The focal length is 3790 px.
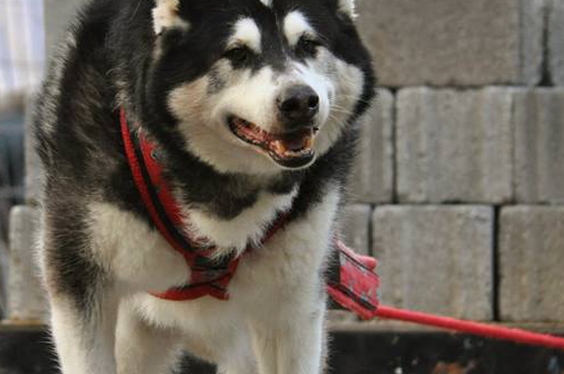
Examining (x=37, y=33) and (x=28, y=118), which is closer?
(x=28, y=118)

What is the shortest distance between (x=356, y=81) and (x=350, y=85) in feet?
0.14

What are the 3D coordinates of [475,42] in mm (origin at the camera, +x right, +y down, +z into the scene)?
(579, -432, 11318)

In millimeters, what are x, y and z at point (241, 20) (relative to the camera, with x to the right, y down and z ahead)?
(-93, -381, 8684)

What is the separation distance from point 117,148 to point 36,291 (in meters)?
2.24

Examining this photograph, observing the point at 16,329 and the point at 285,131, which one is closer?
the point at 285,131

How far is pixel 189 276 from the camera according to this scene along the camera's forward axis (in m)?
9.15

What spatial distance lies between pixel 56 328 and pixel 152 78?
0.79m

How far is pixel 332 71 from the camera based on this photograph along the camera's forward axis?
8881 millimetres

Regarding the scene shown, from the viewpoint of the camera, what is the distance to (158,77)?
28.9 ft

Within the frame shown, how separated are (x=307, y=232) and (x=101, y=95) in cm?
62

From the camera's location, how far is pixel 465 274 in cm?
1118

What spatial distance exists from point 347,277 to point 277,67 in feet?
4.95

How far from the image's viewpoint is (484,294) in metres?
11.2

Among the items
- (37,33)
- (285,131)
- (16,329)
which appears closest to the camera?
(285,131)

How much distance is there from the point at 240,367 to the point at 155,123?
149 cm

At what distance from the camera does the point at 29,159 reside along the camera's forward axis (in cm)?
1151

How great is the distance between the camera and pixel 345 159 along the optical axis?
951 centimetres

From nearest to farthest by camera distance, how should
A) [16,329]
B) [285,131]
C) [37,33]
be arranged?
[285,131], [16,329], [37,33]

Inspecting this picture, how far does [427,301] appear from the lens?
37.0 feet

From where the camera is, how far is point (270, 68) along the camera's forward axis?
8.48 m

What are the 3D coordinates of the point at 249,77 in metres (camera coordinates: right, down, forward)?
(-0.07, -0.25, 8.54)
